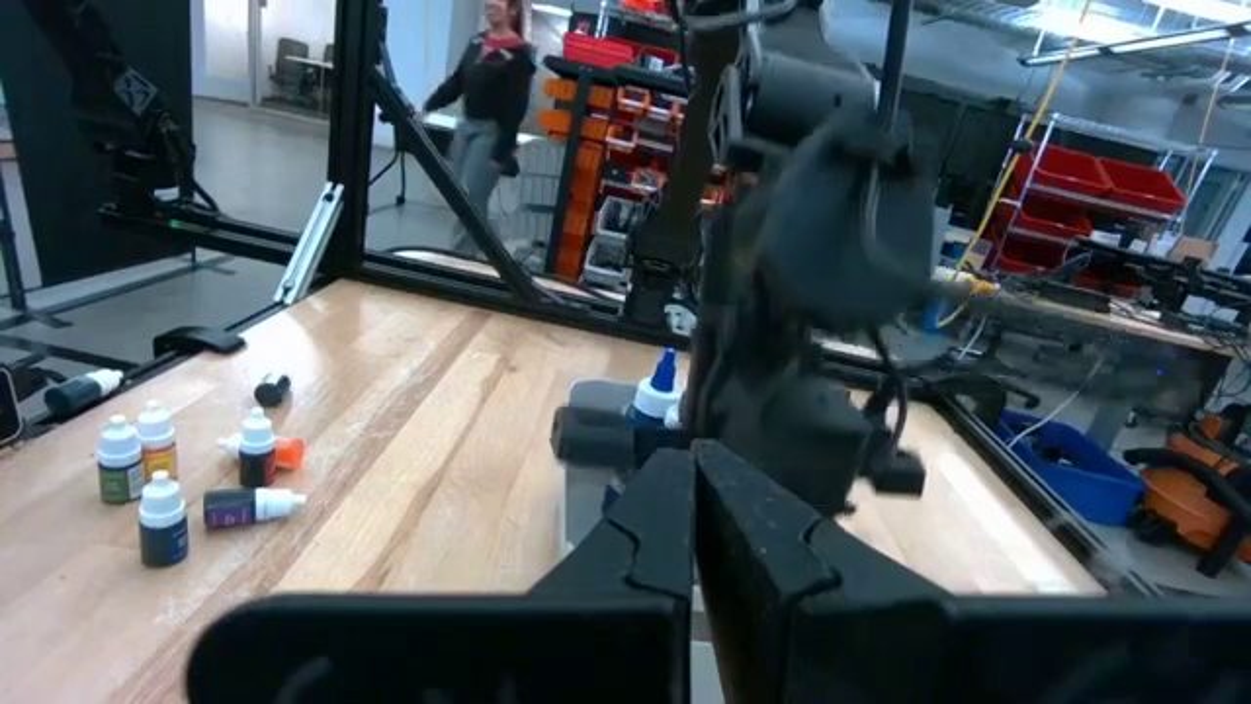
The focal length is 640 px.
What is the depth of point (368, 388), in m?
0.511
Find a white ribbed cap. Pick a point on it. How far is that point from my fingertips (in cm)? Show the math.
Where the fingertips would meet: pixel (690, 463), depth ≈ 10.9 cm
White ribbed cap: pixel (120, 448), depth ≈ 32.8 cm
Forward = object depth - fingertip depth = 32.8 - 10.9 = 21.9 cm
Right of the fingertips ≈ -27.6 cm
Down from the fingertips ≈ 3.0 cm
Distance = √(forward² + right² + down²) = √(21.9² + (-27.6)² + 3.0²) = 35.4 cm
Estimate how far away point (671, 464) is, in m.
0.092
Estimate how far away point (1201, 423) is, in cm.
232.5
